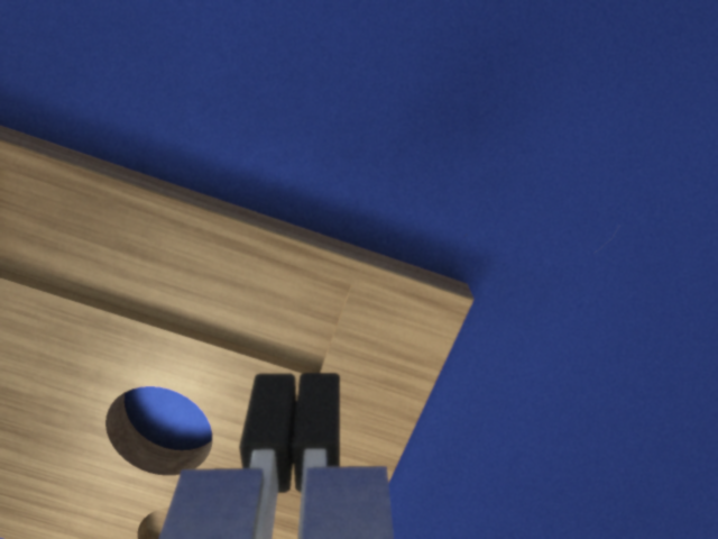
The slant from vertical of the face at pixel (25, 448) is 90°.
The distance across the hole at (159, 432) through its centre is 4.3 cm.
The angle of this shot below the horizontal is 70°.
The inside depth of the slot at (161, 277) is 0.6 cm.
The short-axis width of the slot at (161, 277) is 4.0 cm.
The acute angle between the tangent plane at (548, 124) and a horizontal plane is 0°.
